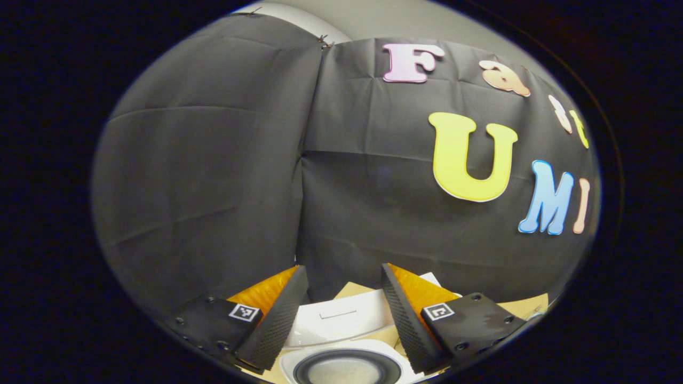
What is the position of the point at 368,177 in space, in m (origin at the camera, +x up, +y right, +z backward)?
(0.074, 0.104, -0.637)

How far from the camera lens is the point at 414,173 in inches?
22.03

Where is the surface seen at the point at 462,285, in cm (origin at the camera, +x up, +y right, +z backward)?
(-45.3, 53.1, -49.6)

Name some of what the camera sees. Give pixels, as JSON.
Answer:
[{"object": "white rice cooker", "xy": [341, 317]}]

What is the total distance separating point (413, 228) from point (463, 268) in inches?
12.40

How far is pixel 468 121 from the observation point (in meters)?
0.430

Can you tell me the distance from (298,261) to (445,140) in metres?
0.969

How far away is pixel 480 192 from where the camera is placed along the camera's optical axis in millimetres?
449

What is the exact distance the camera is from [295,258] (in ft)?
2.880

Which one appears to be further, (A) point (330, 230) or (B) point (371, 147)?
(A) point (330, 230)

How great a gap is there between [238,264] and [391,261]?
0.621 metres

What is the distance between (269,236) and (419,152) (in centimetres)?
67.9

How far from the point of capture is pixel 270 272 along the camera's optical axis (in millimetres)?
637

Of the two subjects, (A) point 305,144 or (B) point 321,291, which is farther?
(B) point 321,291

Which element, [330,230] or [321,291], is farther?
[321,291]

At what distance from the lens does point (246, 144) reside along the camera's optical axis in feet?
1.643

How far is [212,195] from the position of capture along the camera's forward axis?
43.6cm

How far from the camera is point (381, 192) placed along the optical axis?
2.046ft
